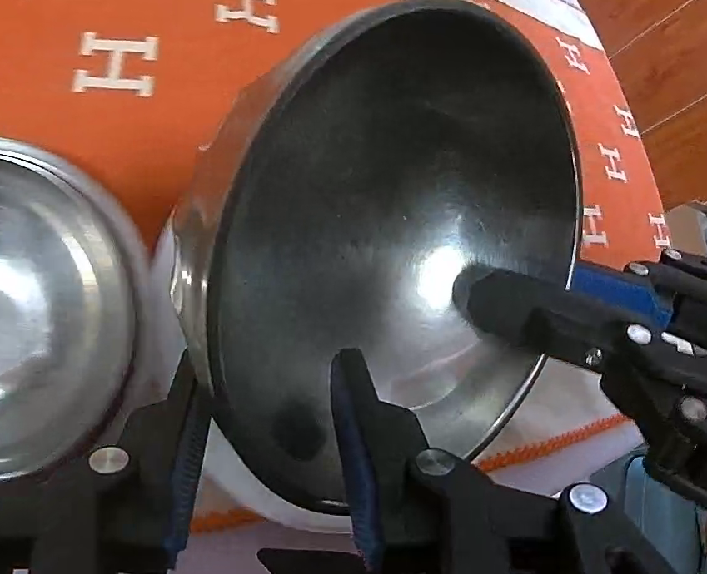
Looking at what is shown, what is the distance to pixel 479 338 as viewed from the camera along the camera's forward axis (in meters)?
0.152

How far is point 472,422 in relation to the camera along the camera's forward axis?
143 millimetres

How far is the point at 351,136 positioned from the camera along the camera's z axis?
0.126 metres

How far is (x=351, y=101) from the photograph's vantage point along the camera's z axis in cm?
12.0

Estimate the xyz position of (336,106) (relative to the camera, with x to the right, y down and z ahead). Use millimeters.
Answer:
(-3, -43, 118)

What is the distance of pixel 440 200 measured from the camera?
5.76 inches

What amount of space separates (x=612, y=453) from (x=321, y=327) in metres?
0.400

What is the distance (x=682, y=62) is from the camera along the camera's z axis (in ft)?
4.948

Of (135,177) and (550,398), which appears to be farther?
(550,398)

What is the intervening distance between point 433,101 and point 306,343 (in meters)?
0.071

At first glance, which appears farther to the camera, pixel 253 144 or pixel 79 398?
pixel 79 398

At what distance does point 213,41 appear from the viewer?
293mm

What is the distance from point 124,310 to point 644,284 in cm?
18.2

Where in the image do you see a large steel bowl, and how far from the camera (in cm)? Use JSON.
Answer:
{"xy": [395, 220], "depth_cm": 14.5}

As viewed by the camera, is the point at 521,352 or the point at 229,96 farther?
the point at 229,96

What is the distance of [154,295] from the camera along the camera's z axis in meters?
0.195

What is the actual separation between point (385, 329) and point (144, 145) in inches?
7.23

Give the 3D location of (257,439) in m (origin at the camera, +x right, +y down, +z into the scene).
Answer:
(-0.019, 0.033, 0.105)
